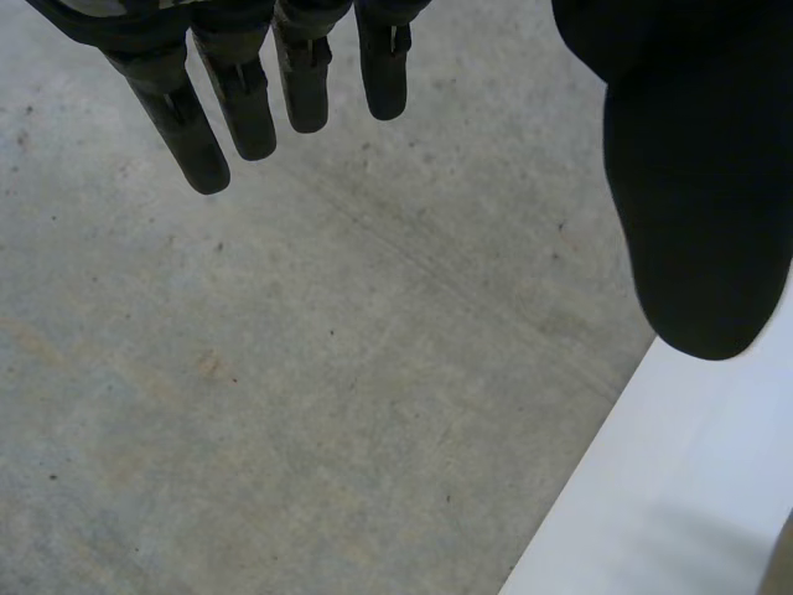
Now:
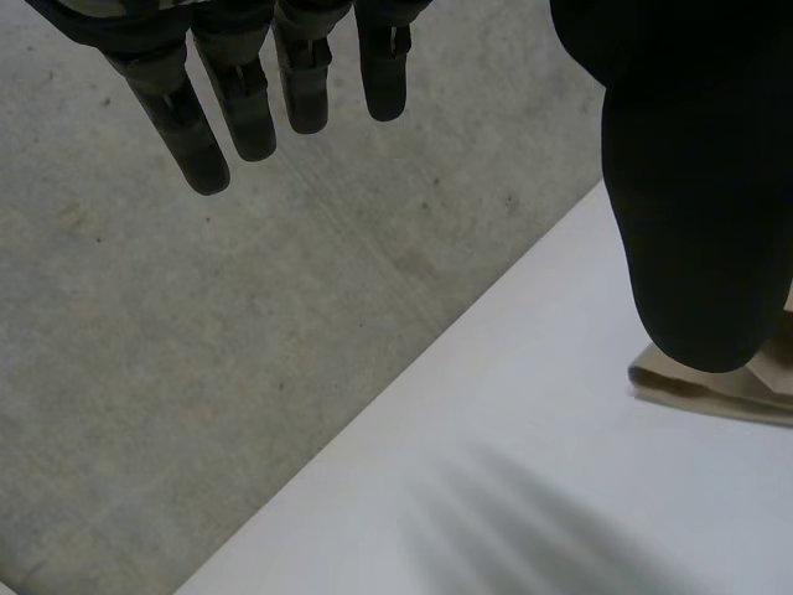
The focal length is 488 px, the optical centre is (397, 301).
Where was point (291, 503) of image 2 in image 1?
out of view
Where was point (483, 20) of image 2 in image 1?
[561, 48]
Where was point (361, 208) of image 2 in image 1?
[485, 279]
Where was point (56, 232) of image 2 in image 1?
[196, 382]
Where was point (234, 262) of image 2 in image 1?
[367, 370]
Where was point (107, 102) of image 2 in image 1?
[220, 247]
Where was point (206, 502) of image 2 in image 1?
out of view
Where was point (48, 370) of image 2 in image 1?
[211, 525]
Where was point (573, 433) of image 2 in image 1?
out of view
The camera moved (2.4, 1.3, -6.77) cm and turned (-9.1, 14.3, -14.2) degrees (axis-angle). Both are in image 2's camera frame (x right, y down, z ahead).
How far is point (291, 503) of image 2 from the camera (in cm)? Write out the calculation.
Same point in image 1: out of view, so can't triangulate
Depth by eye ≈ 57.2 cm
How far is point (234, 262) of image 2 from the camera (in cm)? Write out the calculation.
Same point in image 1: (367, 370)
Lens distortion: small
Without the rotation = (367, 370) rotated by (9.1, -14.3, 14.2) degrees = (235, 269)
Disparity in y = 269 − 262 = 7 px, too small to triangulate
Depth by eye ≈ 60.8 cm
